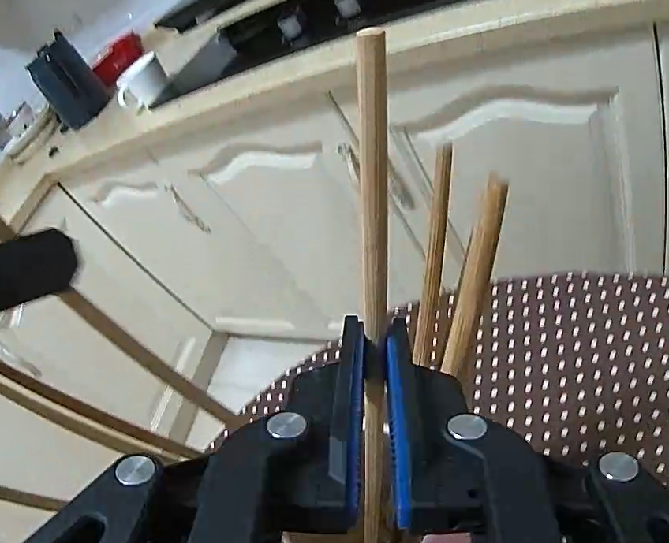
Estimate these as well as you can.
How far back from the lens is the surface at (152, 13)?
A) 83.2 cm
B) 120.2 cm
B
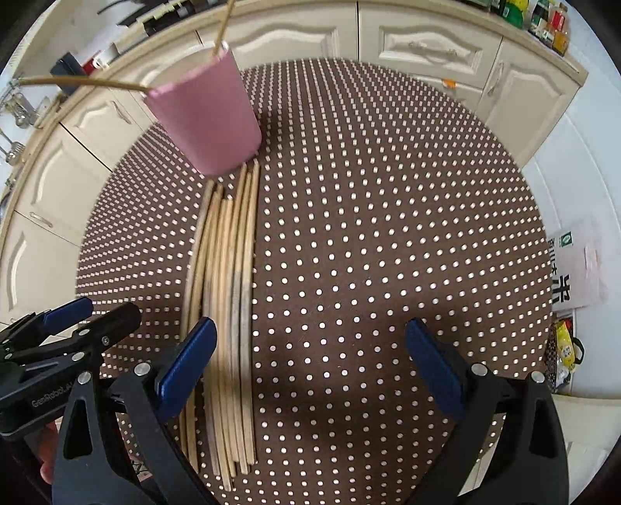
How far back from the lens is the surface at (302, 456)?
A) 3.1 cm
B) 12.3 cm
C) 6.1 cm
B
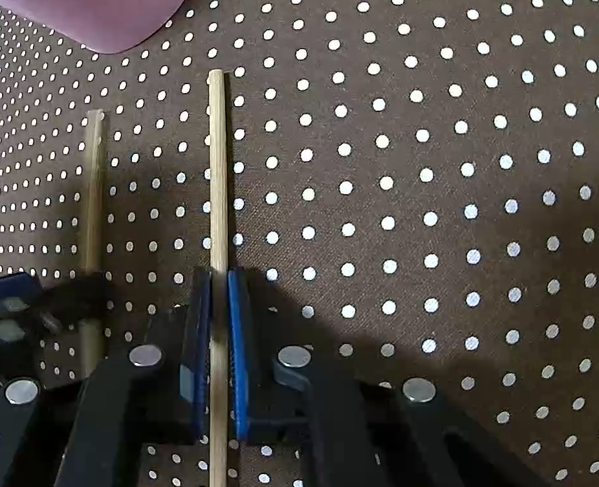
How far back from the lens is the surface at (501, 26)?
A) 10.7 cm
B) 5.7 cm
A
